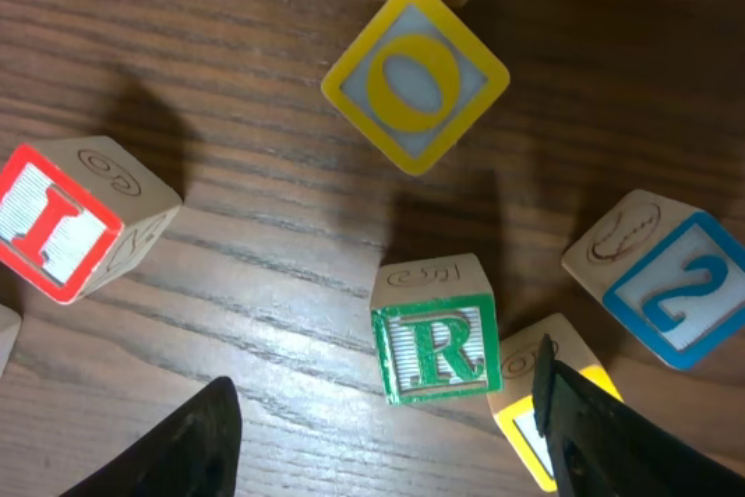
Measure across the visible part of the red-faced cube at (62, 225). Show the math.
Real span ≈ 4.2 cm
Endpoints: (23, 277), (121, 148)
Apparent span = √((121 - 23)² + (277 - 148)²) = 162 px
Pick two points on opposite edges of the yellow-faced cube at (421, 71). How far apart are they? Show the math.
Real span ≈ 3.0 cm
Endpoints: (363, 133), (465, 26)
Apparent span = √((465 - 363)² + (133 - 26)²) = 148 px
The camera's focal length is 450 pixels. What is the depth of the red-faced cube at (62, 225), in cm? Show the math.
Depth = focal length × real span / apparent span = 450 × 4.2 / 162 = 11.7 cm
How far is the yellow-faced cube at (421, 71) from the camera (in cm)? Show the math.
Depth = focal length × real span / apparent span = 450 × 3.0 / 148 = 9.1 cm
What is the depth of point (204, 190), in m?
0.134
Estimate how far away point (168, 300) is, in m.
0.145
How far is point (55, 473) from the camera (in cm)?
16.8
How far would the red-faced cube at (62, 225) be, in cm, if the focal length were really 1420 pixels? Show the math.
Depth = focal length × real span / apparent span = 1420 × 4.2 / 162 = 36.8 cm
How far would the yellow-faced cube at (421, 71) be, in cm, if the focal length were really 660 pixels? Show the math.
Depth = focal length × real span / apparent span = 660 × 3.0 / 148 = 13.4 cm
